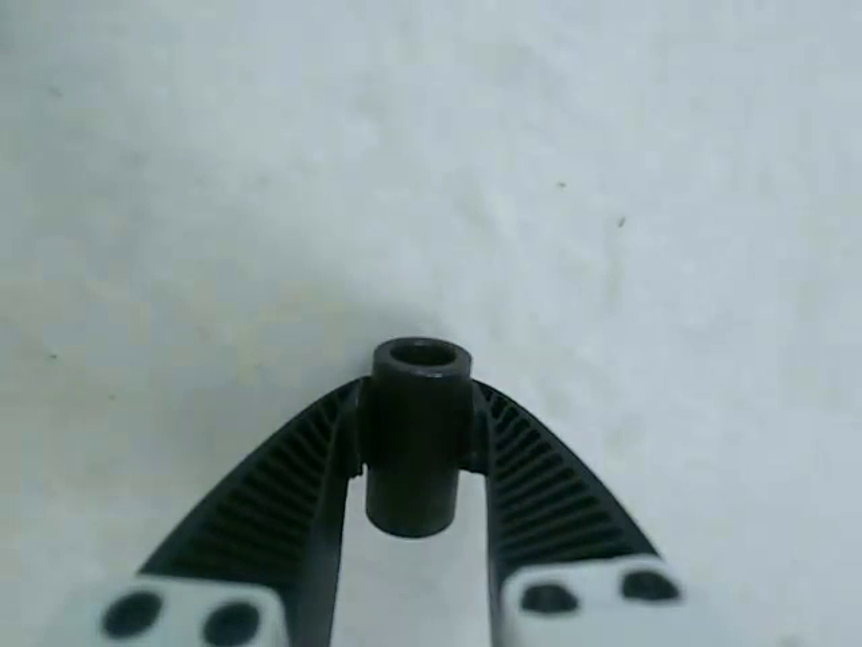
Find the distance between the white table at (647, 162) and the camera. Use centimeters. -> about 12.0 centimetres
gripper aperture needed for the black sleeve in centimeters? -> about 2.4 centimetres
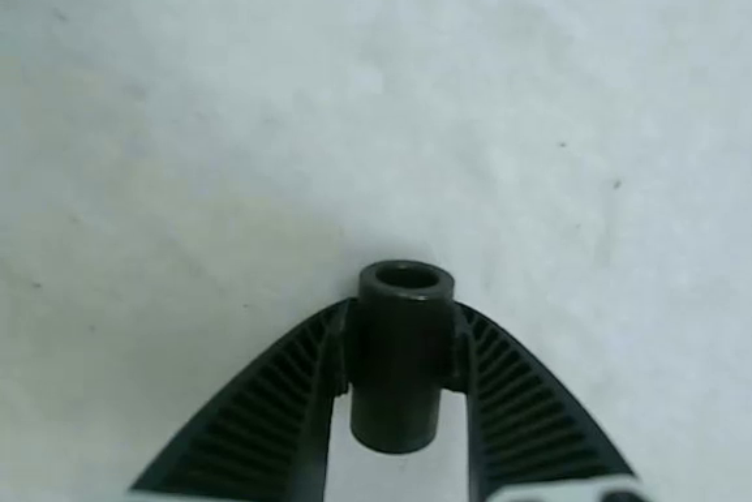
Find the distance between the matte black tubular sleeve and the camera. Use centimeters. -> about 11.9 centimetres
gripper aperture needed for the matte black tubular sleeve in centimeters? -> about 2.0 centimetres
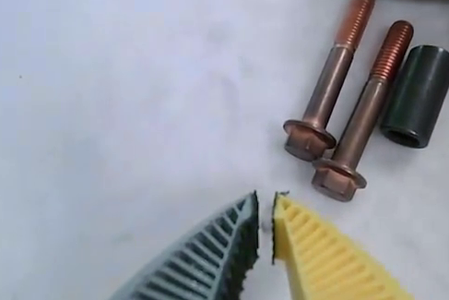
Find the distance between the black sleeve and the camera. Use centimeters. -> about 14.5 centimetres
